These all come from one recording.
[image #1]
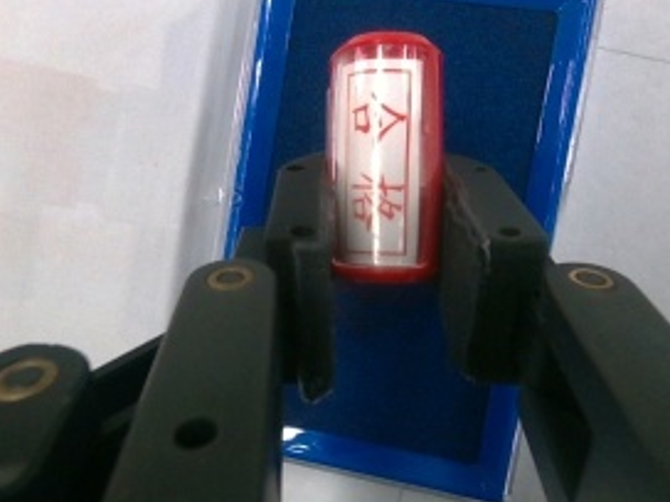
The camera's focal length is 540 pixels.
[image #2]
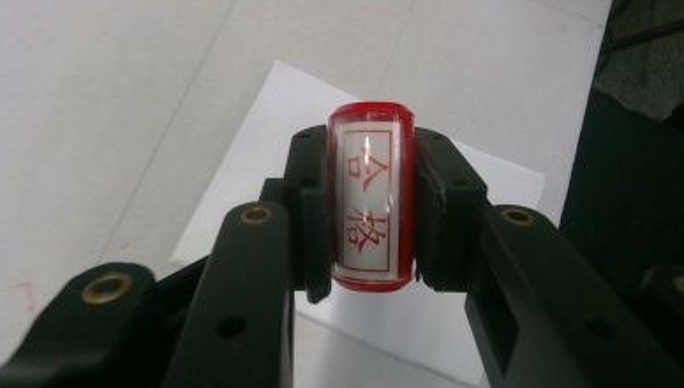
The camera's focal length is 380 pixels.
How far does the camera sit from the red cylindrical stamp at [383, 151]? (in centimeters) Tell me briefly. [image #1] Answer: Around 10.2 centimetres.
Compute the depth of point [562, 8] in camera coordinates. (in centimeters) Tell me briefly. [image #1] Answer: Close to 12.8 centimetres.
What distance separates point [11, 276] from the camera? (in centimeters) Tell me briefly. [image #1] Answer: Close to 16.9 centimetres.
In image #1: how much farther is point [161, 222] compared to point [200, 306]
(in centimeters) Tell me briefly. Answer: About 8.8 centimetres further away.
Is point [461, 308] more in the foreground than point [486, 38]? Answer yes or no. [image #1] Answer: Yes
